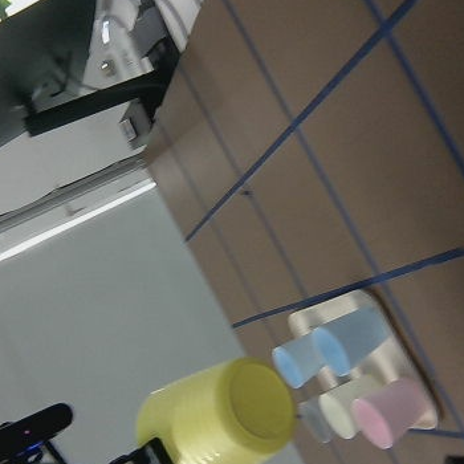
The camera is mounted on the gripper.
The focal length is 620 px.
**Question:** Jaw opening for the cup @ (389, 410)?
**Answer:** My estimate is 63 mm.

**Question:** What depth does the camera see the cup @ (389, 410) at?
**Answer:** It's 830 mm away.

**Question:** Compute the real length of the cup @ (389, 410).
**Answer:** close to 105 mm

